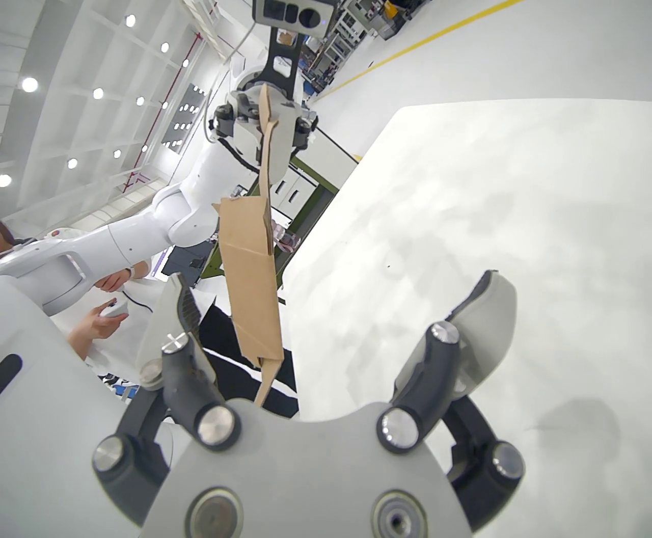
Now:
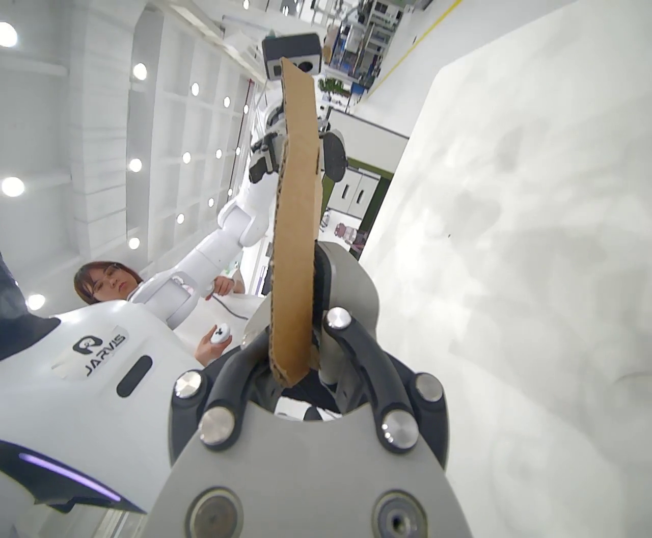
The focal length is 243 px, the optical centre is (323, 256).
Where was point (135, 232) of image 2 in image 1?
[8, 166]
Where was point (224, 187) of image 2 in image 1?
[139, 140]
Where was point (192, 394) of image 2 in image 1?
on the gripper
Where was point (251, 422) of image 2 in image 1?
on the gripper
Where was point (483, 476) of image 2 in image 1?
hidden
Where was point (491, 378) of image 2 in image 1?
hidden
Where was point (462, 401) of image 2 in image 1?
hidden
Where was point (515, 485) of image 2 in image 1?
hidden
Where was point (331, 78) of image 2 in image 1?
hidden
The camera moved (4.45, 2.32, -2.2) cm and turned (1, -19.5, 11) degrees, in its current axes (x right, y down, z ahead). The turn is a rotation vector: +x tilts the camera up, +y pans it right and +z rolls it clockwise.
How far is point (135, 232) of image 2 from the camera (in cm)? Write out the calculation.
In image 1: (8, 166)
Lens distortion: too large to triangulate
Estimated depth ≈ 465.3 cm
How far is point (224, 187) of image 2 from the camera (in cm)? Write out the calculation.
In image 1: (139, 140)
Lens distortion: too large to triangulate
Estimated depth ≈ 688.3 cm
